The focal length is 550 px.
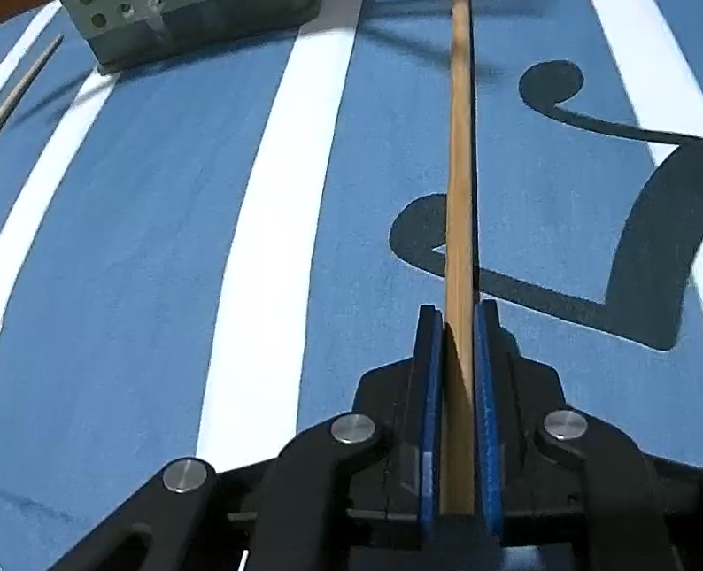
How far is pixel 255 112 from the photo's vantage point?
0.679 ft

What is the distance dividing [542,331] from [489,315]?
2.4 cm

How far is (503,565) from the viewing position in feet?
0.35

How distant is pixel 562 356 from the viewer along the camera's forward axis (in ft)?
0.41

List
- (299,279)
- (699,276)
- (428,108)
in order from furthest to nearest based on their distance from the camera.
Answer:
(428,108) > (299,279) > (699,276)

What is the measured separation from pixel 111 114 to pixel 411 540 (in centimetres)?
23.9

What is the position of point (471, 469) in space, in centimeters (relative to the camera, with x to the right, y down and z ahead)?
(2.4, 4.0, 11.1)

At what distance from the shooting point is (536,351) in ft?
0.42

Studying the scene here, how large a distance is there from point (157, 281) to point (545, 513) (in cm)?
14.5

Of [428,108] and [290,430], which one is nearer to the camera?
[290,430]

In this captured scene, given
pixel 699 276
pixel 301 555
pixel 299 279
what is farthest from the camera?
pixel 299 279

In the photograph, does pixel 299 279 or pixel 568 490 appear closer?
pixel 568 490

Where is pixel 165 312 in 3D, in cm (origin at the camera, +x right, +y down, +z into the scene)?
(-5.9, 1.0, 16.7)

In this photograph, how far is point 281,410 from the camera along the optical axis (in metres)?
0.14

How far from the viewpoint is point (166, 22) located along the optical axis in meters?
0.24

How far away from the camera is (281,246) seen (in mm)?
167

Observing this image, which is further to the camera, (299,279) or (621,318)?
(299,279)

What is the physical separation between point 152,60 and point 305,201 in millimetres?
149

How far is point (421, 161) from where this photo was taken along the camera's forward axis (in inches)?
6.69

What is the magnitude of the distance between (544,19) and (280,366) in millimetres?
168

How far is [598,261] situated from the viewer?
0.14m

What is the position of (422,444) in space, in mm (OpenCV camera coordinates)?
(10, 24, 81)

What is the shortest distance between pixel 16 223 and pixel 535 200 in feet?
0.72
